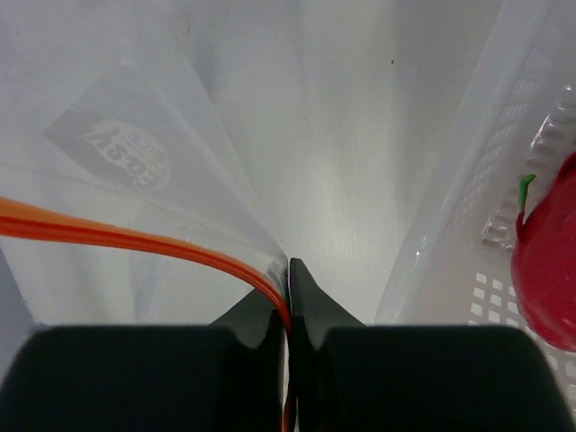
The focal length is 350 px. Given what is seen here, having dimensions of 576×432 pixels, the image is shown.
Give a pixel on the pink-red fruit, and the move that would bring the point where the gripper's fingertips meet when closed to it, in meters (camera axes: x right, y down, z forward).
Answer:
[551, 270], offset (0.119, 0.003, 0.007)

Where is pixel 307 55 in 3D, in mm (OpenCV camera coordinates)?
(11, -114, 244)

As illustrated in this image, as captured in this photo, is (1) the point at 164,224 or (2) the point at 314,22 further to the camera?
(1) the point at 164,224

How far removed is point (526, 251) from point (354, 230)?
0.129m

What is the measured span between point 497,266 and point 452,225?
41mm

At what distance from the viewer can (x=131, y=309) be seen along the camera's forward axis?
46.3cm

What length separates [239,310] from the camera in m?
0.091

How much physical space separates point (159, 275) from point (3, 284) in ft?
1.337

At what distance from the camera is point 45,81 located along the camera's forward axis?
0.365 meters

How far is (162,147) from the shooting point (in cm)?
32.8

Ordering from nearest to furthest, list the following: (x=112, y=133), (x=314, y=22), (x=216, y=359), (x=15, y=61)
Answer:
(x=216, y=359)
(x=314, y=22)
(x=112, y=133)
(x=15, y=61)

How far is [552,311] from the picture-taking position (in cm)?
16.2

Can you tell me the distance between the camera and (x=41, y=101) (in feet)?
1.238

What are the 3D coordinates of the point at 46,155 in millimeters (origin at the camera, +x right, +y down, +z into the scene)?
(-283, -75, 403)

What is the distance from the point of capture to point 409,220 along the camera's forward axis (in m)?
0.258

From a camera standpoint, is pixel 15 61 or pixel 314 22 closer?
pixel 314 22

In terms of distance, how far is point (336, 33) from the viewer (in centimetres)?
23.1

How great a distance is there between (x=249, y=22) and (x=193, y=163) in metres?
0.128
